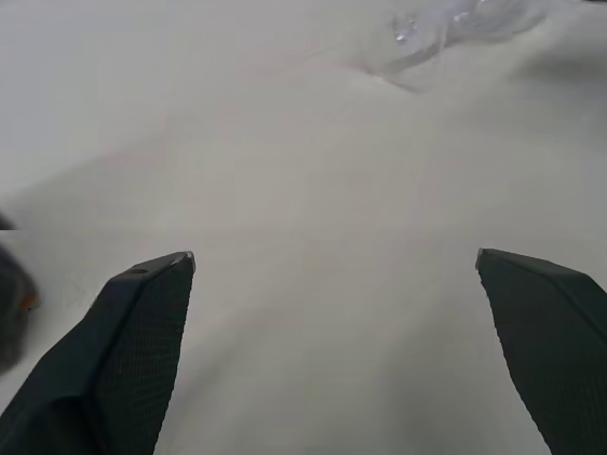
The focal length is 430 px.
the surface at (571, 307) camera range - 2.7 inches
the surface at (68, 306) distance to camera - 6.6 inches
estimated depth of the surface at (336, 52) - 12.0 inches
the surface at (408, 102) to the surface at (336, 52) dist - 3.1 inches
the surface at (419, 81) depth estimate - 10.9 inches
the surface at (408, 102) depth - 10.3 inches
